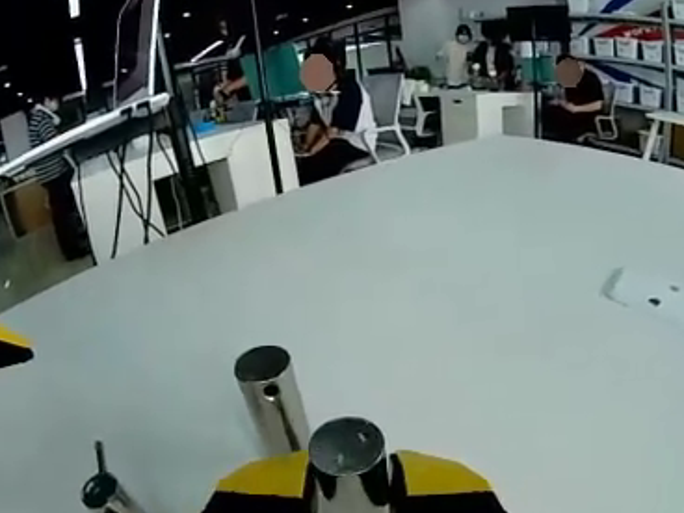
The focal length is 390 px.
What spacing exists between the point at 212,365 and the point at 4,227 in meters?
5.173

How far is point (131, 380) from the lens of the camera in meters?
0.216

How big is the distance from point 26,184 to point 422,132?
174.03 inches

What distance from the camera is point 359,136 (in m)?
2.331

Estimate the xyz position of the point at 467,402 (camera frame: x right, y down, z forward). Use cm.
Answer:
(6.2, 7.0, 17.5)

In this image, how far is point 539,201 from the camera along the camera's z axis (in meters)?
0.422

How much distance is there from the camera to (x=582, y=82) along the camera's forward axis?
3.013 meters

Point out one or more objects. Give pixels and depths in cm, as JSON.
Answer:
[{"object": "held pin", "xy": [350, 500], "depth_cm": 9.5}]

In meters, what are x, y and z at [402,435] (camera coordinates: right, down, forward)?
(0.028, 0.080, 0.163)

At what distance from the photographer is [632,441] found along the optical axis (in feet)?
0.422

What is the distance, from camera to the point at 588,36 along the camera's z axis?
147.08 inches

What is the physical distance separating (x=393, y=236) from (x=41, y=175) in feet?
12.322

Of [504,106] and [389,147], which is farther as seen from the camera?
[504,106]

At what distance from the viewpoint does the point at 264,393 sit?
0.118 m

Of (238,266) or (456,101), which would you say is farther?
(456,101)

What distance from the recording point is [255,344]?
0.240 metres

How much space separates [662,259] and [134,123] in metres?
0.645

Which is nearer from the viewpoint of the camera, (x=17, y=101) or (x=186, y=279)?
(x=186, y=279)
